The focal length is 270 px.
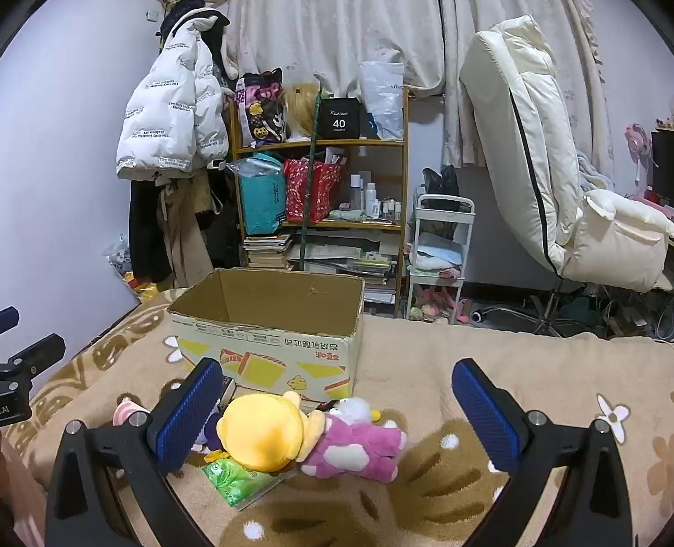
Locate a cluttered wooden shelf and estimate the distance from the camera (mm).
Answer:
[320,144], 918 mm

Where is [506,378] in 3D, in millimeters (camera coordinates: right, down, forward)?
(251, 153, 323)

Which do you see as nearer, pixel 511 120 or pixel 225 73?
pixel 511 120

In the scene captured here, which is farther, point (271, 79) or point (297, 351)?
point (271, 79)

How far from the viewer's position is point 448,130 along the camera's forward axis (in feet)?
3.114

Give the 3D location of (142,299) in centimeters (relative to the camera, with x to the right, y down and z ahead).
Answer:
(-92.2, 11.5, 104.1)

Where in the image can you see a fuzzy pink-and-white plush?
(356, 448)

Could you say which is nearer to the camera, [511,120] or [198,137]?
[511,120]

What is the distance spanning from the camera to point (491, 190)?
106.6 centimetres

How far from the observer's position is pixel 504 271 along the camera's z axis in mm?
1221

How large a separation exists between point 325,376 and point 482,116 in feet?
3.193

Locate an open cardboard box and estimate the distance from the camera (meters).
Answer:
(268, 337), 0.277 meters

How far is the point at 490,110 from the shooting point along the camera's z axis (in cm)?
63.4

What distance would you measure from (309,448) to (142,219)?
3.612ft

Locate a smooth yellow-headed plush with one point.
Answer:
(263, 435)

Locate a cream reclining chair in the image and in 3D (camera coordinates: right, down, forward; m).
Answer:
(559,175), at (0.537, -0.244, 0.462)

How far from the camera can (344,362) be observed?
0.906ft

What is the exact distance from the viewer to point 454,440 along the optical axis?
24.8 cm

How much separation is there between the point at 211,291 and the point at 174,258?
0.845 meters

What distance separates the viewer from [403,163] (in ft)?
2.904

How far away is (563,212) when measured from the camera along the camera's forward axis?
1.635 feet

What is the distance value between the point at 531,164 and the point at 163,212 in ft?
4.152
